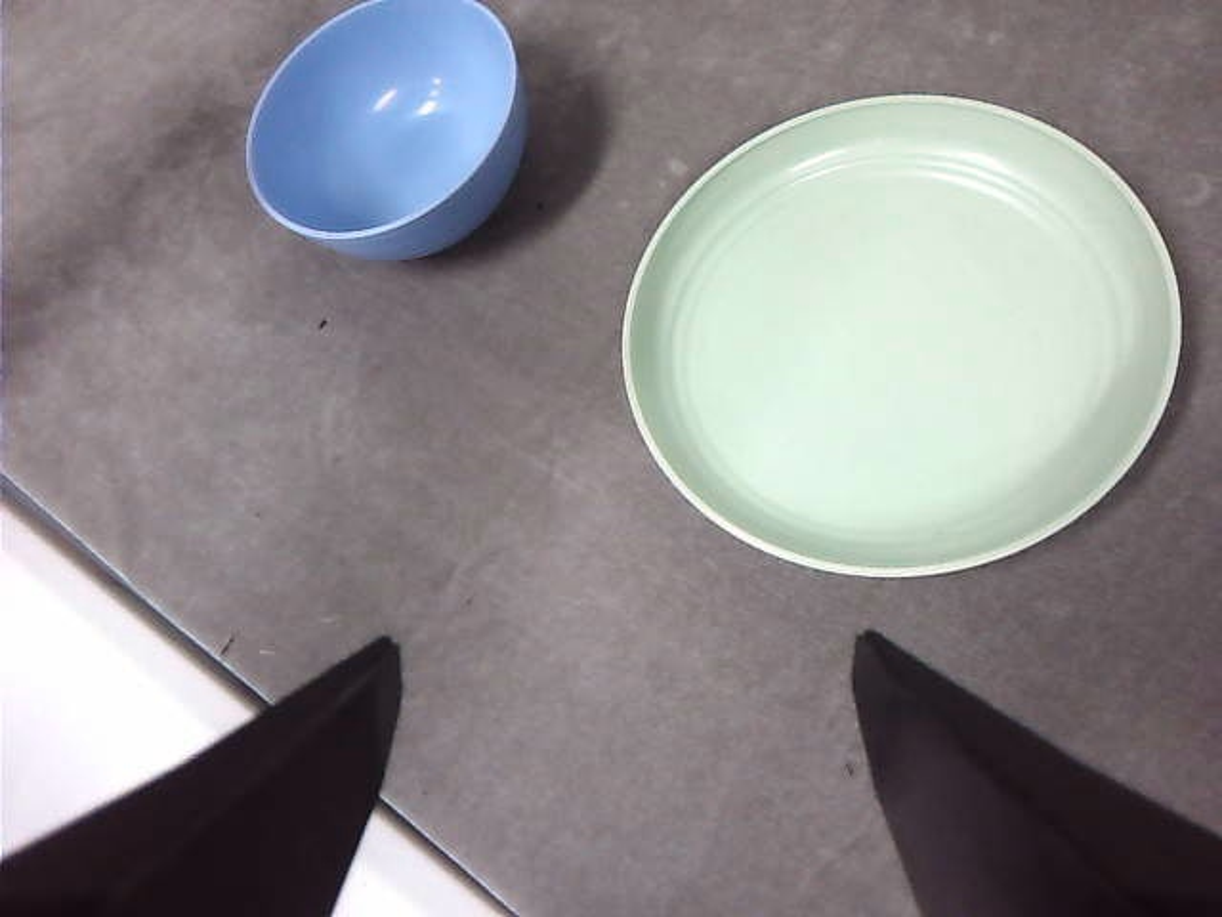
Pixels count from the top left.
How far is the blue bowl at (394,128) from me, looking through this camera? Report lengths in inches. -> 17.3 inches
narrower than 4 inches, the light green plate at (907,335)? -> no
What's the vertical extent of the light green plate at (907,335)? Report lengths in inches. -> 0.9 inches
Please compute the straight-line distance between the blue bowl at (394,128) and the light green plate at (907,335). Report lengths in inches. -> 10.8 inches
